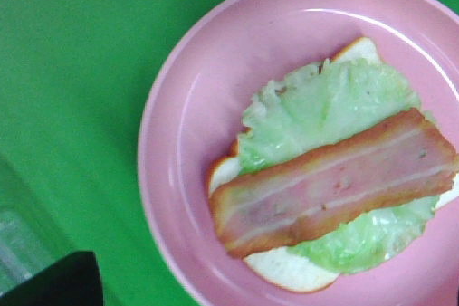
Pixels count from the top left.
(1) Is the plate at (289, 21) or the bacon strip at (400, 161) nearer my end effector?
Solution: The bacon strip.
